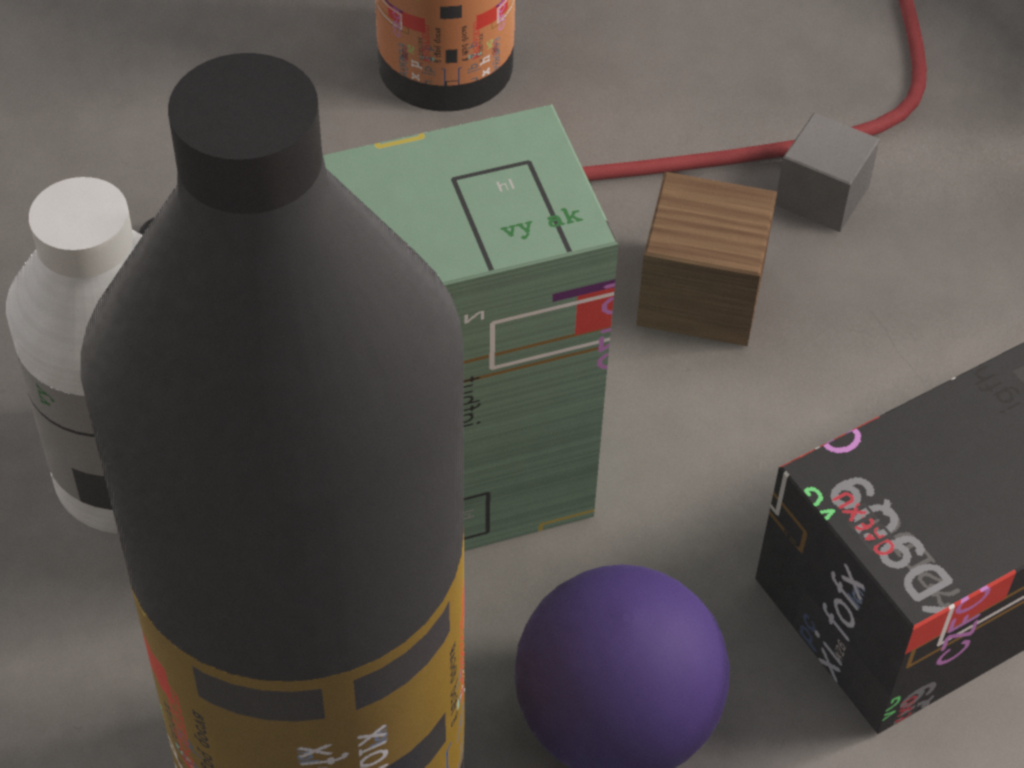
Let me check the distance from the bottle at (284, 448) to the ball at (622, 670). A rough figure will do.
Answer:
206 mm
Let me check the distance from the surface at (896, 690) to the block at (705, 258). A rough figure will do.
Answer:
177 mm
Let me check the distance from the surface at (513, 360) to the surface at (686, 64). A rough figure will do.
Answer:
272 mm
Let me check the distance from the surface at (836, 178) to the surface at (640, 662). A rough figure will do.
Answer:
252 mm
Let me check the distance from the surface at (190, 226) to the surface at (807, 595). A rough figure will do.
Answer:
319 mm
depth of the ball at (622, 670)
A rough figure will do.
Answer:
613 mm
How much distance separates the camera from the block at (705, 258)? A rough figure will do.
Answer:
741 mm
